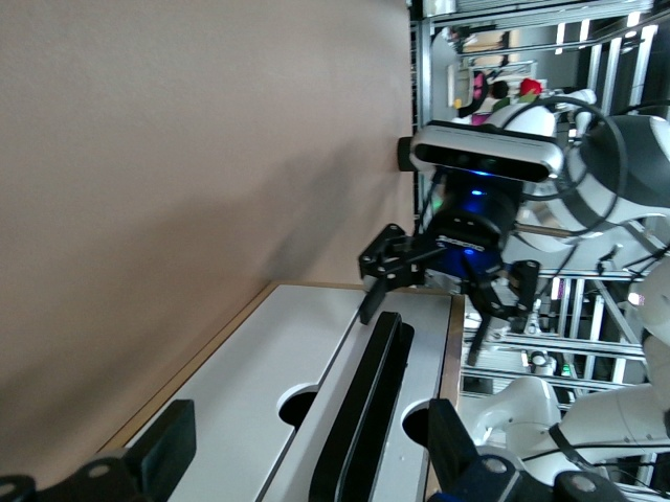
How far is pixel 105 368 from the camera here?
250 mm

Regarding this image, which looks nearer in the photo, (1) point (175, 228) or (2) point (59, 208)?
(2) point (59, 208)

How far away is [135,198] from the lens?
0.882 ft

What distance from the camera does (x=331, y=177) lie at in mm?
632

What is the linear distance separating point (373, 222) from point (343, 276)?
0.230m

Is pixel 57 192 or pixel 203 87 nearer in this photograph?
pixel 57 192

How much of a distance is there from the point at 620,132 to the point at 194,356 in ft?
1.485

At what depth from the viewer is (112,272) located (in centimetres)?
25.3

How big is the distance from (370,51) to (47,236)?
774 millimetres

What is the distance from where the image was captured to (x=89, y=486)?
9.9 cm

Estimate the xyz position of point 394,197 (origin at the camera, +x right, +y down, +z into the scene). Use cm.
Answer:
(15.4, -16.1, 111.8)

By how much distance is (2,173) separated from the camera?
0.630 ft

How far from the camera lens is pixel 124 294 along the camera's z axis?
26.2 cm

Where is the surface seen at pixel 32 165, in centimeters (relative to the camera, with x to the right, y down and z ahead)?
(-15.6, -4.6, 20.5)

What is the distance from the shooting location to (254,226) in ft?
1.368

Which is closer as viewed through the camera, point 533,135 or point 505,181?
point 533,135

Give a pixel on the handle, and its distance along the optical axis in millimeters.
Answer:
(365, 418), 258 millimeters

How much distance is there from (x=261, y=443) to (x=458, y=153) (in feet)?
0.853
